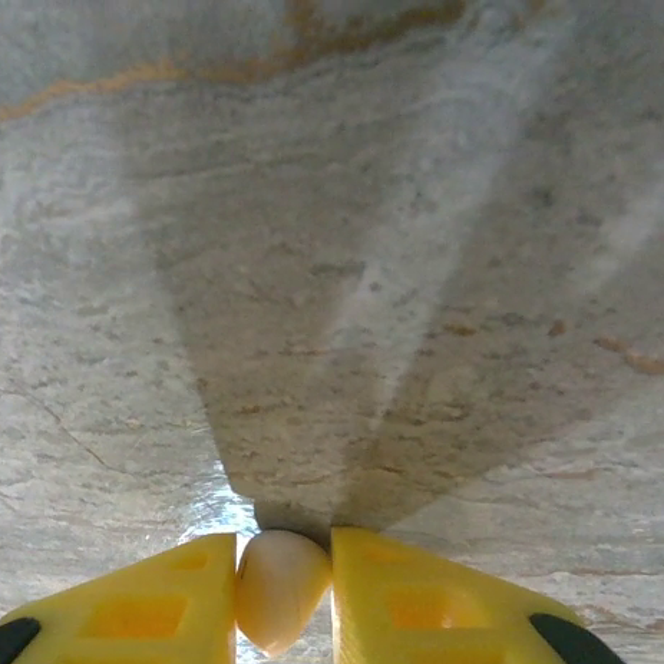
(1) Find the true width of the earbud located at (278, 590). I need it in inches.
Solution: 0.5
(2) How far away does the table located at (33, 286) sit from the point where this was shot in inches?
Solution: 2.5
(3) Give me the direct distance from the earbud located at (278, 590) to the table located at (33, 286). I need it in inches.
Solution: 2.1
